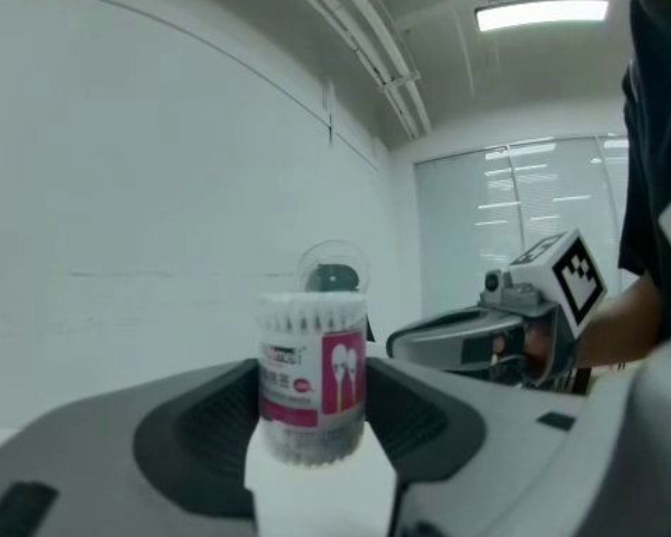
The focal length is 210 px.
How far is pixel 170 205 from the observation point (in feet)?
1.816

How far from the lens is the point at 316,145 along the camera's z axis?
122.5 cm

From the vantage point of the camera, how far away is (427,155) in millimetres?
2248

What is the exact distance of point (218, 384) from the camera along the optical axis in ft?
0.216

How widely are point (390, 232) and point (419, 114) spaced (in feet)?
4.395

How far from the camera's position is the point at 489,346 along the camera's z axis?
125 mm

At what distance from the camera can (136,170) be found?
44.8 centimetres

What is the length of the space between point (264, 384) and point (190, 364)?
74.7 centimetres

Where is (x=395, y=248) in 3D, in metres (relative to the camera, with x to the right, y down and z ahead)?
(0.671, -0.225, 2.343)

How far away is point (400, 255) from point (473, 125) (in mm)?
1760

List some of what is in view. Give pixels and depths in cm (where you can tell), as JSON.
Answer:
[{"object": "pink label", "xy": [312, 374], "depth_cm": 7.9}, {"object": "container", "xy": [333, 269]}]

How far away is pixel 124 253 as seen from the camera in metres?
0.439

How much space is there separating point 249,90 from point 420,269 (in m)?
2.238

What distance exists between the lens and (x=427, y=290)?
2.287 m

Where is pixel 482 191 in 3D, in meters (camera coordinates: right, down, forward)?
(1.577, -0.790, 1.962)

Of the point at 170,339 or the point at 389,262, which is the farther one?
the point at 389,262

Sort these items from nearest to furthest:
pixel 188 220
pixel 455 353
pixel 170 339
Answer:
pixel 455 353 < pixel 170 339 < pixel 188 220

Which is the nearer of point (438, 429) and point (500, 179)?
point (438, 429)
